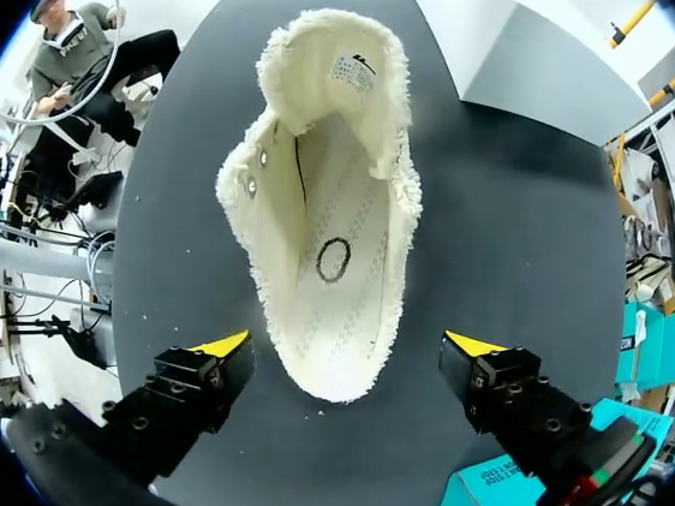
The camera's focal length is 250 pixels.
How far from the camera would you say the spot at pixel (x=471, y=109) is?
A: 38.5 centimeters
B: 70.2 centimeters
C: 128.2 centimeters
D: 21.1 centimeters
=> D
How far from the camera would you say the sneaker at (x=326, y=203) is?
A: 32.1 centimeters
B: 18.8 centimeters
=> B
How far from the camera would you say the spot at pixel (x=214, y=322) is?
A: 18.7 centimeters
B: 28.0 centimeters
=> A
How far from the camera would you say the spot at pixel (x=322, y=227) is?
A: 18.6 centimeters
B: 40.1 centimeters
C: 8.6 centimeters
=> A
How far from the camera would you say the spot at pixel (x=414, y=35) is?
A: 15.0 centimeters
B: 22.7 centimeters
=> B
How far from the camera would you say the spot at pixel (x=419, y=397) is?
A: 17.6 centimeters
B: 3.7 centimeters
C: 1.7 centimeters
D: 8.0 centimeters
=> A
For this image, determine the depth of the spot at pixel (x=214, y=70).
A: 10.3 centimeters
B: 22.5 centimeters
C: 49.2 centimeters
=> B
